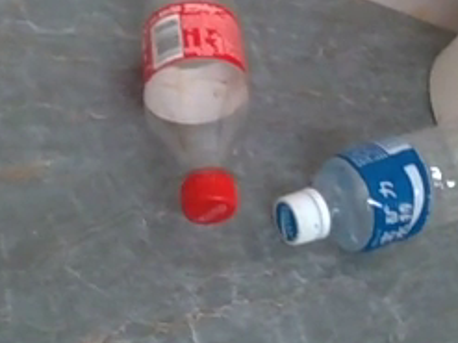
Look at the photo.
- In the image, is the red-capped bottle @ (x=193, y=50) up or down from the white cap @ (x=301, y=212)?
- up
- Tell me: right or left, which way does the white cap @ (x=301, y=212) have to move to be centred across the width of the photo?
- left
- Does the white cap @ (x=301, y=212) measure under 5 cm across?
- yes
- right or left: where does the red-capped bottle @ (x=193, y=50) have to go to get to the white cap @ (x=301, y=212)?
- right
